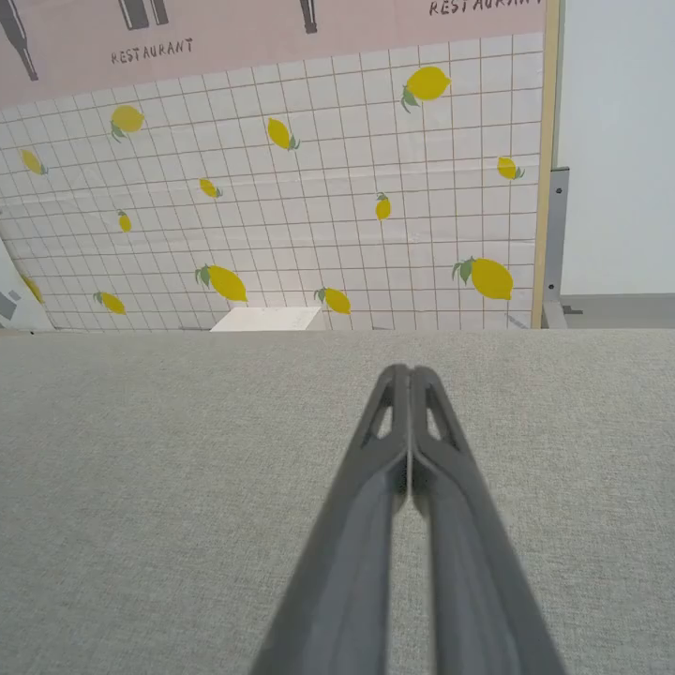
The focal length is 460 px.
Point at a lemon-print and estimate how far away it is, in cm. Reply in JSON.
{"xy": [481, 270], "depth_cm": 92.8}
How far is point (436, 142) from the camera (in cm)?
82.4
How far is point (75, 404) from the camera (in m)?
0.399
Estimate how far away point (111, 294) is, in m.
1.165
